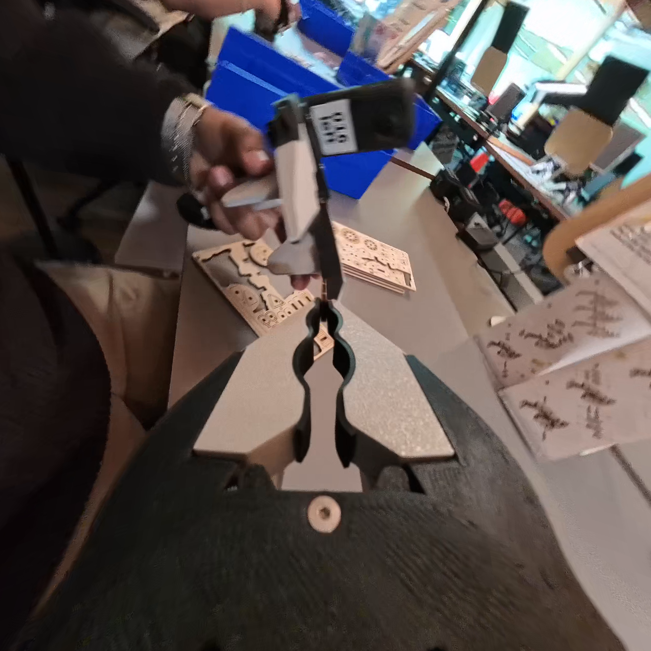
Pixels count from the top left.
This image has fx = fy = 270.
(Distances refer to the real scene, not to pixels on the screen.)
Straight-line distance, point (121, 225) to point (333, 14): 128.1 cm.
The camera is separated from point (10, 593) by 14.9 cm.
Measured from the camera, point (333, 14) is 118.3 cm away.
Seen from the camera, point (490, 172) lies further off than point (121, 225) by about 91.7 cm.
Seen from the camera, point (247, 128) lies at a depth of 19.9 cm.
